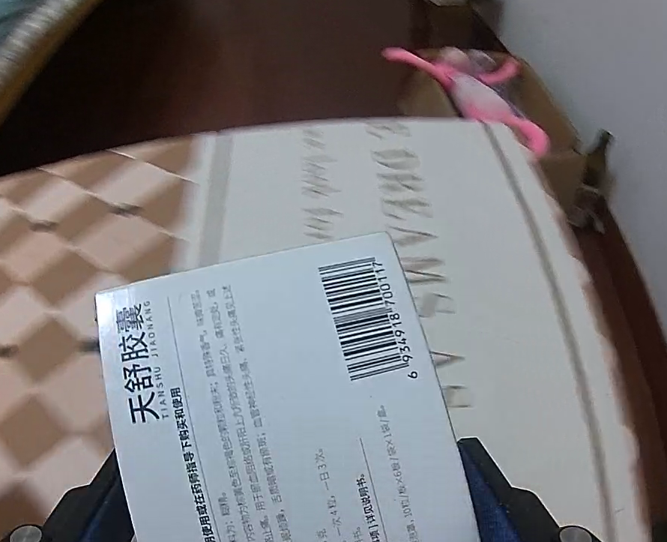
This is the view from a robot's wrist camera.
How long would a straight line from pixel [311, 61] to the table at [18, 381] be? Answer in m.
1.26
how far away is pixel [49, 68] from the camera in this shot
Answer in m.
1.50
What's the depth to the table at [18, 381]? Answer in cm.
25
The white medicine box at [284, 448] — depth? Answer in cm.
8
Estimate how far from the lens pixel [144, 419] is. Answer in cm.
8
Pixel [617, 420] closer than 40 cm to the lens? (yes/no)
Yes.
